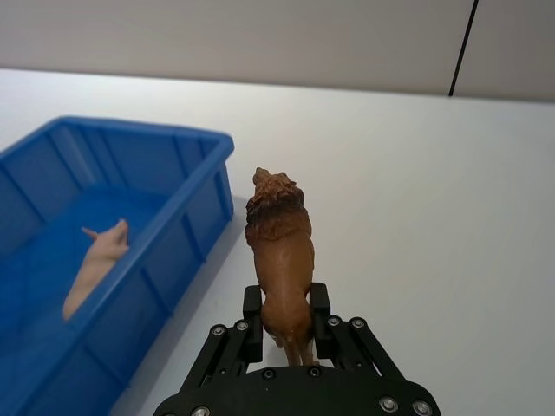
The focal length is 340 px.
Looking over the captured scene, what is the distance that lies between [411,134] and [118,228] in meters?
0.307

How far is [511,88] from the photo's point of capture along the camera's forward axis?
40.5 cm

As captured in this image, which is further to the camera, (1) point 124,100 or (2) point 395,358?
(1) point 124,100

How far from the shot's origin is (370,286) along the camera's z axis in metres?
0.239

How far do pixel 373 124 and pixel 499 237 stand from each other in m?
0.188

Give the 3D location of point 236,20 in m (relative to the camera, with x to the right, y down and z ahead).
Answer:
(-0.052, -0.251, 0.452)

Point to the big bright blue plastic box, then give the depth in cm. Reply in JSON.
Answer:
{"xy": [138, 129], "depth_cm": 27.9}

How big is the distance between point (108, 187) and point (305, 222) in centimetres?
24.5

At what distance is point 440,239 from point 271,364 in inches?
6.29

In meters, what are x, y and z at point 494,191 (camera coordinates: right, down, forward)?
(0.193, -0.015, 0.298)

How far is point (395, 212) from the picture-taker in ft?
0.948

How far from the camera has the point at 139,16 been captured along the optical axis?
487 millimetres

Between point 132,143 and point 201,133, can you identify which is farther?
point 132,143

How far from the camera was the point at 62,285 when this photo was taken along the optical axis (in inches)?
9.99

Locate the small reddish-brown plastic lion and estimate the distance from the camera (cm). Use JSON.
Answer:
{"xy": [279, 250], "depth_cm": 16.1}

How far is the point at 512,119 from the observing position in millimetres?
378

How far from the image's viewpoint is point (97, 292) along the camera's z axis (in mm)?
164

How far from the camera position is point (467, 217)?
0.279m
